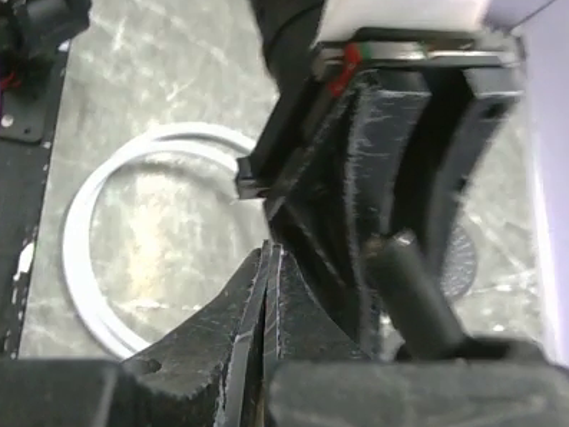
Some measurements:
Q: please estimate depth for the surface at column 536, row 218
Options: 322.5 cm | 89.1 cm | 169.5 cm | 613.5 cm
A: 89.1 cm
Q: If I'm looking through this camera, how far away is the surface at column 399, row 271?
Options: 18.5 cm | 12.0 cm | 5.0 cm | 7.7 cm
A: 18.5 cm
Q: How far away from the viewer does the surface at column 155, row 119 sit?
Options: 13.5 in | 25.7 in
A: 25.7 in
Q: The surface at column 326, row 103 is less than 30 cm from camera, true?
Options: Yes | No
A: Yes
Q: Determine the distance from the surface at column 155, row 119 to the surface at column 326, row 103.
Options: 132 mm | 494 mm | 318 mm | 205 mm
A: 494 mm
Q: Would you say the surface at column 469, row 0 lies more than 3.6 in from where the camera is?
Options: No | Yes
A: Yes
